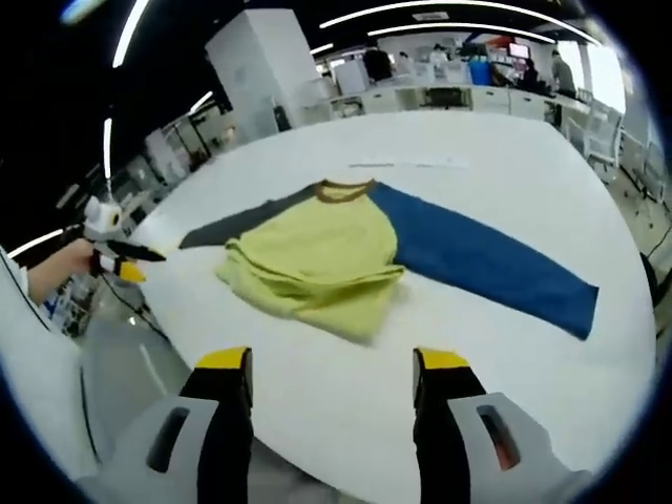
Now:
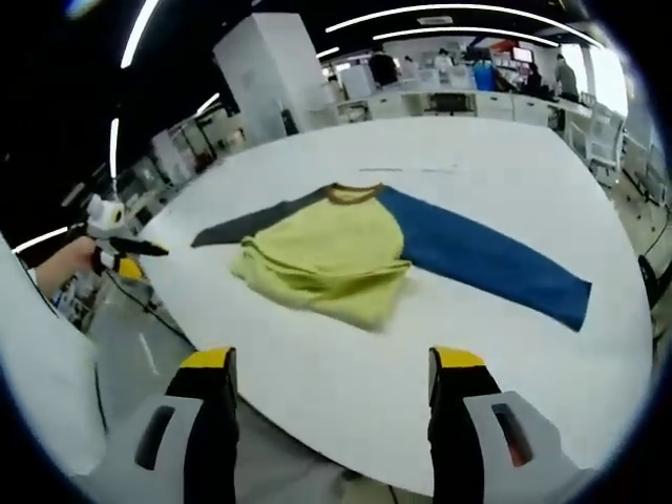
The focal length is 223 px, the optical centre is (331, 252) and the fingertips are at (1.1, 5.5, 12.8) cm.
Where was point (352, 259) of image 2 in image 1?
[340, 264]
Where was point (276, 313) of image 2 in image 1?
[260, 321]
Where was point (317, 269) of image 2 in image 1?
[303, 275]
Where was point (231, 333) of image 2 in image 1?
[217, 341]
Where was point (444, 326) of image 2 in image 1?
[440, 336]
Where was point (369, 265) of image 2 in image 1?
[358, 270]
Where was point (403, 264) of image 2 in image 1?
[396, 270]
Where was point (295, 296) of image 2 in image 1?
[279, 304]
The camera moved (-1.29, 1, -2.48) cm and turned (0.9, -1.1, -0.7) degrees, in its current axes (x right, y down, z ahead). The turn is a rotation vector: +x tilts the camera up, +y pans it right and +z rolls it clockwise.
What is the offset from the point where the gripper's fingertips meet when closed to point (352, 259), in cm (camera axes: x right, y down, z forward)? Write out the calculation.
Match in image 1: (340, 264)
Lens distortion: small
With the camera's turn undone = (340, 264) rotated by (-0.9, 1.1, 0.7) degrees = (344, 268)
Disparity in y = 268 - 259 = 9 px, too small to triangulate
Estimated depth ≈ 32.9 cm
Right of the camera = (x - centre x) * depth / focal length = (352 - 331) * 32.9 / 223 = 3.1 cm
Down from the camera = (y - centre y) * depth / focal length = (259 - 252) * 32.9 / 223 = 1.0 cm
From the fingertips = (right, down, depth) - fingertips = (3.1, 1.0, 32.9) - (1.1, 5.5, 12.8) = (2.0, -4.5, 20.1) cm
Between the fingers? no
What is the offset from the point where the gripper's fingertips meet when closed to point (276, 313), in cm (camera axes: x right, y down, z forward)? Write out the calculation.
Match in image 1: (260, 321)
Lens distortion: too large to triangulate
Estimated depth ≈ 32.0 cm
Right of the camera ≈ -8.3 cm
Down from the camera ≈ 9.1 cm
From the fingertips = (right, down, depth) - fingertips = (-8.3, 9.1, 32.0) - (1.1, 5.5, 12.8) = (-9.4, 3.6, 19.2) cm
Between the fingers? no
